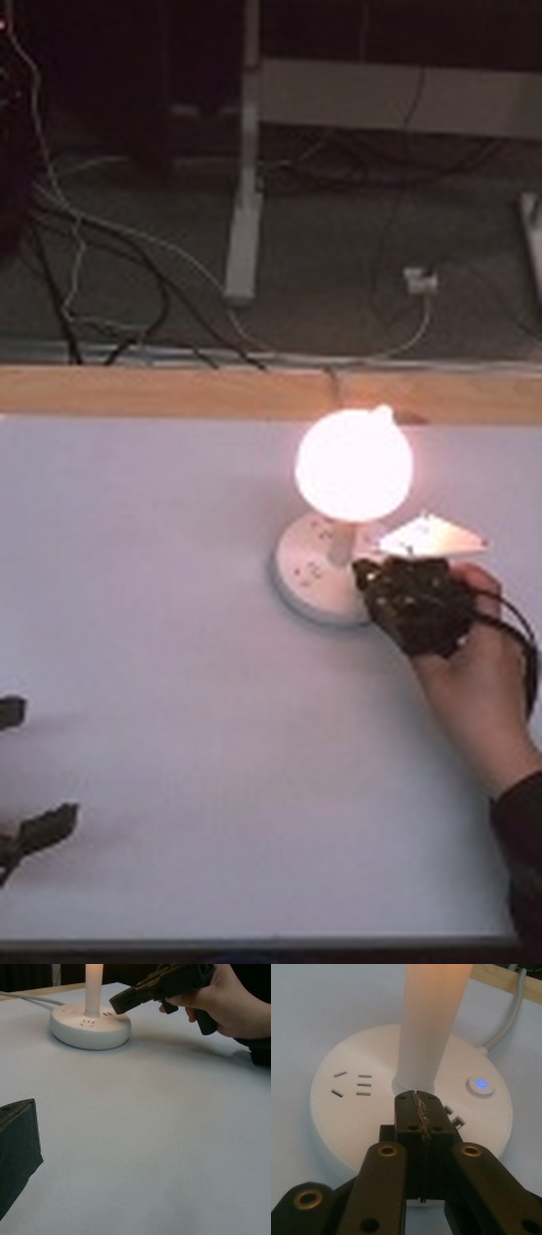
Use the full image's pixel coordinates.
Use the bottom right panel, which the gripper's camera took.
Q: For the slim white stem located at <428, 1026> and the small button located at <480, 1084>, which is farther from the camera?
A: small button
Q: Checking: how far is the surface at <400, 994> from my camera right now in mm? Leave out the unit.
A: 248
Q: Which is farther from the spot the photo was taken from, the surface at <401, 980> or the surface at <358, 1044>?
A: surface at <401, 980>
